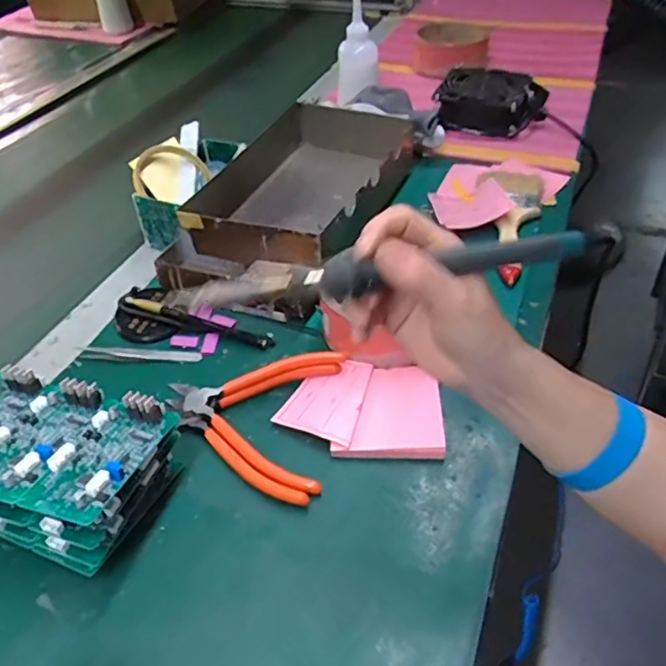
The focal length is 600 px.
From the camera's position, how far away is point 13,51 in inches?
46.15

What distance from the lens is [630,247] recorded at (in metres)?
1.957

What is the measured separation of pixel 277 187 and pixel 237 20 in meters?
0.729

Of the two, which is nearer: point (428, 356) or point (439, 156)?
point (428, 356)

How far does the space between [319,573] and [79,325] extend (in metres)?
0.335

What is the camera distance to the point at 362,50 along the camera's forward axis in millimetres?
819

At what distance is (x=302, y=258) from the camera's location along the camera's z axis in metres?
0.566

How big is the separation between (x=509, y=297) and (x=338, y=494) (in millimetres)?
259

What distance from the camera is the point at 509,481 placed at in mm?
432

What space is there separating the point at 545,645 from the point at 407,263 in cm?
102.5

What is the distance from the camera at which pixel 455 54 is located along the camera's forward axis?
2.995 ft

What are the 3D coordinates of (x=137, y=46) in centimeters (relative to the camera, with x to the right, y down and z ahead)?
(-38.5, -56.3, 118.3)

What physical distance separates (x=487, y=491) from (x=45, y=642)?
0.302 m

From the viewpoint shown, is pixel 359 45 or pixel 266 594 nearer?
pixel 266 594

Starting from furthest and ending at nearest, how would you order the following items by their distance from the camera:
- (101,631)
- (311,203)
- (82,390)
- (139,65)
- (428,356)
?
(139,65), (311,203), (82,390), (101,631), (428,356)

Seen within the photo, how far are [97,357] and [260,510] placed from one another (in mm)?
225

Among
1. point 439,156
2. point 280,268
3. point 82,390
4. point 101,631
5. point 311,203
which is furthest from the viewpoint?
point 439,156

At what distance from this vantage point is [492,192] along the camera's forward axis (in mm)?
665

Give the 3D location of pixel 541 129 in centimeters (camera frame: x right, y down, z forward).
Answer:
(28.2, -27.5, 81.1)

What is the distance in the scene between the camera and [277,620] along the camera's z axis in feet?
1.228

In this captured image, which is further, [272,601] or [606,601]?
[606,601]

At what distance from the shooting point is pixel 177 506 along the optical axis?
43.4 centimetres

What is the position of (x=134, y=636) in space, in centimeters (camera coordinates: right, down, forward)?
(-12.1, 18.6, 36.8)
